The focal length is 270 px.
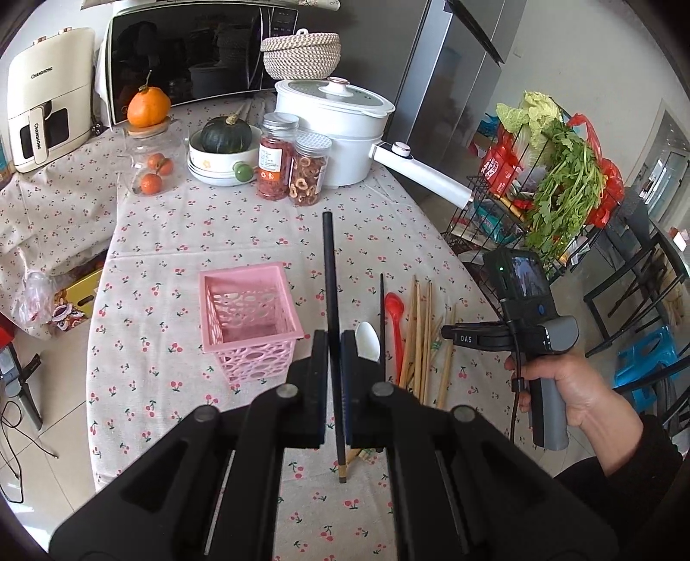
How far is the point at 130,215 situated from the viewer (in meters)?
0.349

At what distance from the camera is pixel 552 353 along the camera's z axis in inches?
6.03

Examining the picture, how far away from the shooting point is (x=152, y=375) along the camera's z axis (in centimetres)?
22.3

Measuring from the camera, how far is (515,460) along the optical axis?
0.042 metres

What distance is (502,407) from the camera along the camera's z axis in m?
0.266

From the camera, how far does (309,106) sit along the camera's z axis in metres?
0.369

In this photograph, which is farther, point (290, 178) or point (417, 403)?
point (290, 178)

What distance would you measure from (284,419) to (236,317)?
218 mm

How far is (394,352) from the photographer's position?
1.013ft

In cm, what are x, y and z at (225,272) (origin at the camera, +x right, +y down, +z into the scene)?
(-9.4, 0.1, 21.7)

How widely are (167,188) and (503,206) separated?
664 mm

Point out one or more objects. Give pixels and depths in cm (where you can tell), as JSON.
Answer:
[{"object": "empty pink basket", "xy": [248, 311], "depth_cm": 26.8}, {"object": "black chopstick", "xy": [330, 268]}, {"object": "long handle", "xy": [423, 175], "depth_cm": 43.8}]

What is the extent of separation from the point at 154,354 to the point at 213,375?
0.250ft

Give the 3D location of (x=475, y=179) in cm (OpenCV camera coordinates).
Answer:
(31.9, -20.5, 50.7)

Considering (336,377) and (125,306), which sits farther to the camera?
(125,306)

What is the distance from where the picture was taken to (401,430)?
0.201 ft

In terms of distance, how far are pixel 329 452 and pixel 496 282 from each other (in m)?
0.234

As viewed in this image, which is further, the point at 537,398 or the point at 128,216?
the point at 128,216
